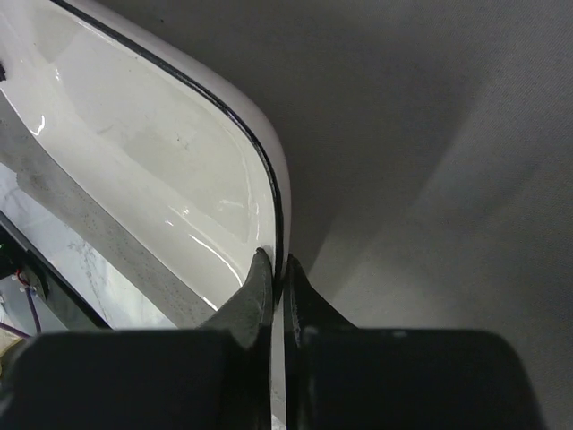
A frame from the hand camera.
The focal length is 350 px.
Which of these is closer to the viewer: the surface at (360, 135) or the surface at (111, 15)?
the surface at (360, 135)
For this photo, is the surface at (543, 395) or the surface at (45, 402) closer to the camera?
the surface at (45, 402)
Distance from camera to the surface at (423, 101): does it exceed 5 centimeters?
yes
closer one? the surface at (425, 255) / the surface at (88, 201)
the surface at (425, 255)
How far do you reckon the surface at (45, 402) is from the surface at (543, 395)? Round it.
17 centimeters
